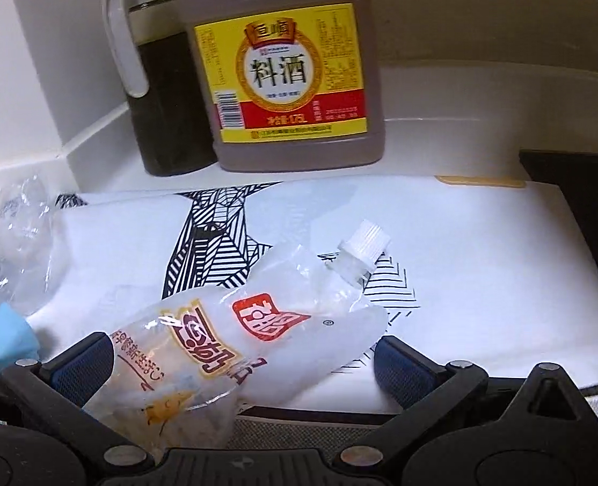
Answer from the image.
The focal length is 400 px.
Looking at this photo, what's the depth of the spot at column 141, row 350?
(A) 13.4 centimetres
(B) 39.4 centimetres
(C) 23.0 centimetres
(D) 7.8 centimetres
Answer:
(A)
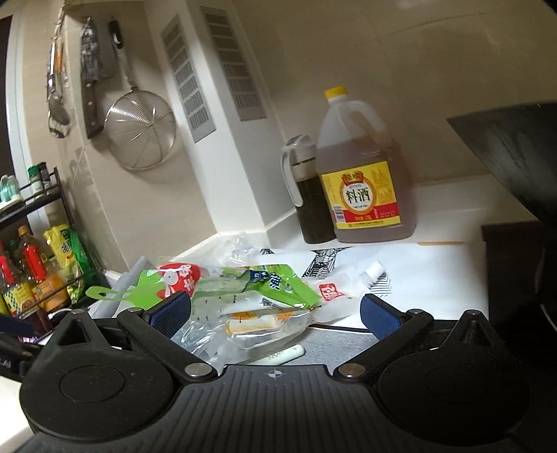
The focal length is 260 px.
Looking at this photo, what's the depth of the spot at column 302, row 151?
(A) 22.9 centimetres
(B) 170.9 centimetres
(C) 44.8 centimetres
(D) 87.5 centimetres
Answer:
(C)
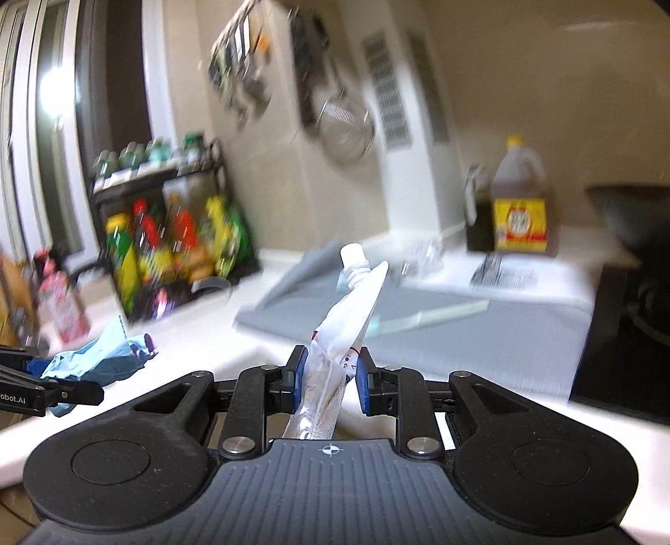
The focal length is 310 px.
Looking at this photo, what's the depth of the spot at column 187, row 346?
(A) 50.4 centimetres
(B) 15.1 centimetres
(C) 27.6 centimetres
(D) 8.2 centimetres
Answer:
(A)
